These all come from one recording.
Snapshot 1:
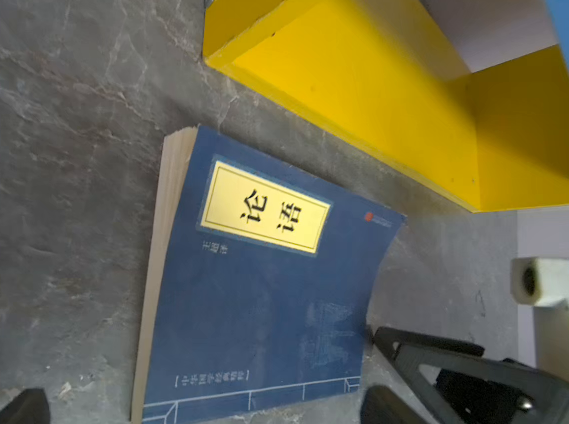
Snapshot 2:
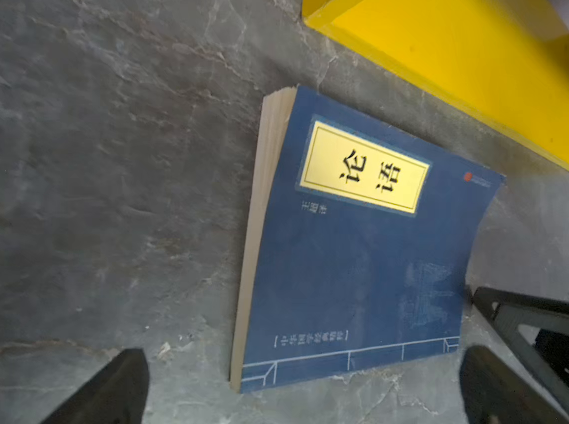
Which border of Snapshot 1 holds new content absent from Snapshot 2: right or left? Right
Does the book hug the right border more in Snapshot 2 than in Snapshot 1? Yes
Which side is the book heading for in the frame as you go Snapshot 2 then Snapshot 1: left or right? Left
